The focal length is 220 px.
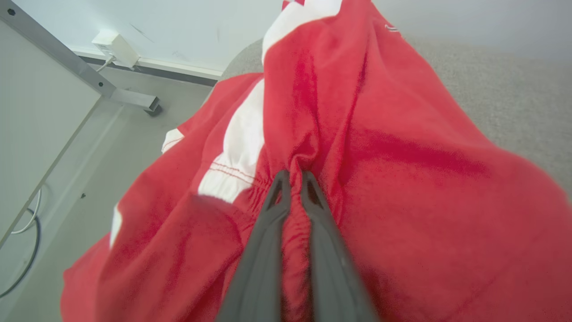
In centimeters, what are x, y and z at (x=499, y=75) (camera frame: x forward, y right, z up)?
(14.1, 14.3, 6.5)

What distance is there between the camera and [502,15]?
248 millimetres

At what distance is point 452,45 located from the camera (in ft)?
0.526

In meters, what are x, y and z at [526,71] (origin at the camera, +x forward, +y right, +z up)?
(0.140, 0.165, 0.069)

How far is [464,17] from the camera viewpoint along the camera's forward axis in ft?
0.861

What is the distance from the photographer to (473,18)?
0.259m

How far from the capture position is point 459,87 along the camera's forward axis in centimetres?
13.9

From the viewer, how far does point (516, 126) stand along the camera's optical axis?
12.1 centimetres

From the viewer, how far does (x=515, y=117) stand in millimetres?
124

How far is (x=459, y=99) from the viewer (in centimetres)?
13.5

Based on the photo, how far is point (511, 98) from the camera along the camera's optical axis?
0.131 metres
